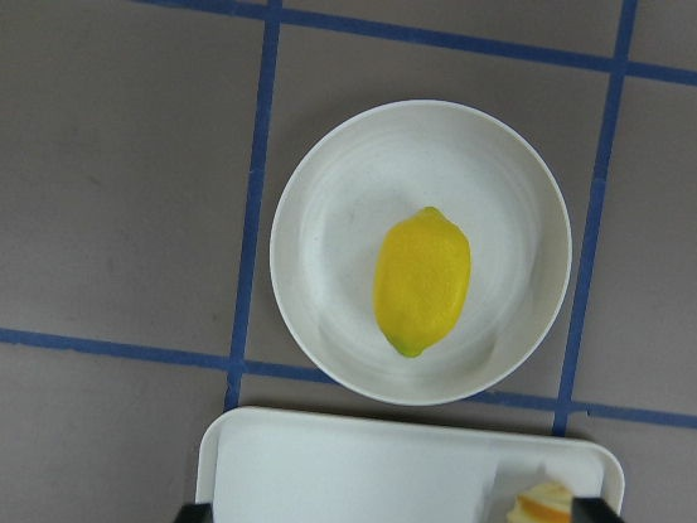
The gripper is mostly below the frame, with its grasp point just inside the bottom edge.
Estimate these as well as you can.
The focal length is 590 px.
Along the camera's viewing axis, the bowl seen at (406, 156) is 39.5 cm out.
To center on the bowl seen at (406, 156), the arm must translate right.
